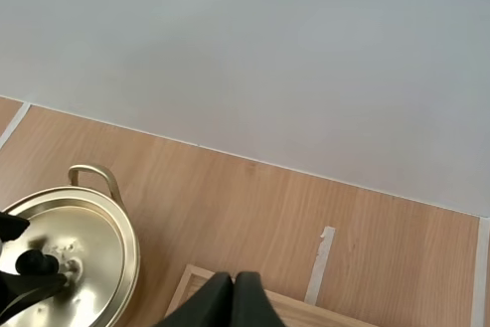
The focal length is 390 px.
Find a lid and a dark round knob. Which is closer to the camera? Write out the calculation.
Lid: pixel (81, 226), depth ≈ 37.5 cm
Dark round knob: pixel (32, 262), depth ≈ 32.8 cm
Comparison: 32.8 < 37.5
Closer: dark round knob
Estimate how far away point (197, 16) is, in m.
0.295
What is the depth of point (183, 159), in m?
0.486
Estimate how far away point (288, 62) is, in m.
0.309
